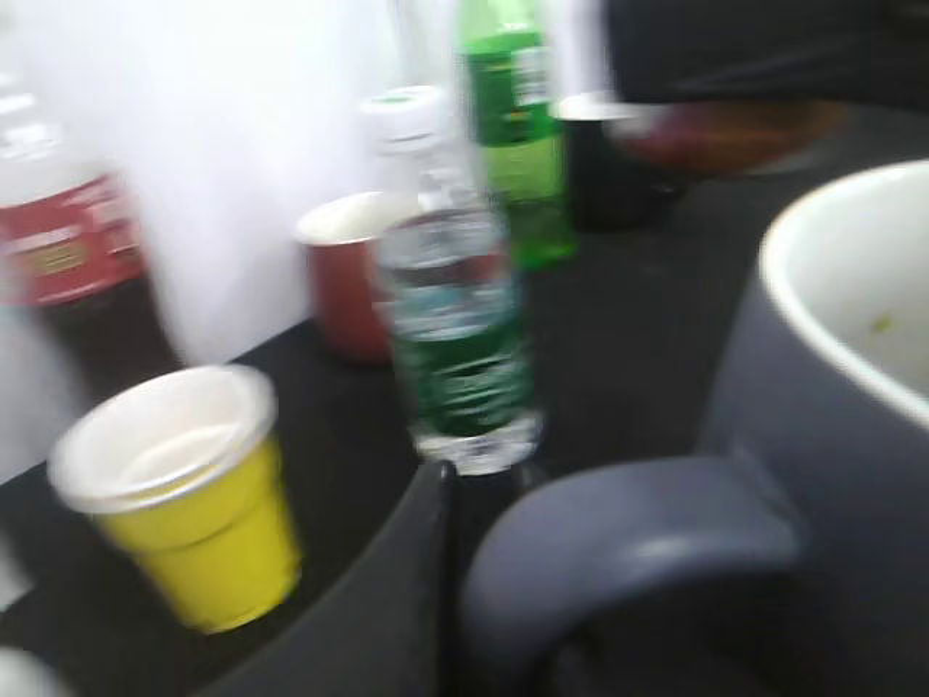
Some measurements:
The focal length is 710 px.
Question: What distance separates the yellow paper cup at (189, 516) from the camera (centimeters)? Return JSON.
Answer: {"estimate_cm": 23.5}

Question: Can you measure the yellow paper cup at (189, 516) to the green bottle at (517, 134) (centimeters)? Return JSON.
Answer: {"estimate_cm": 29.2}

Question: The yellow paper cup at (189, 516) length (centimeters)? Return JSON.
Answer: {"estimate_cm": 9.3}

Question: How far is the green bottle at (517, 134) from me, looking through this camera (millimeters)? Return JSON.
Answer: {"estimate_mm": 432}

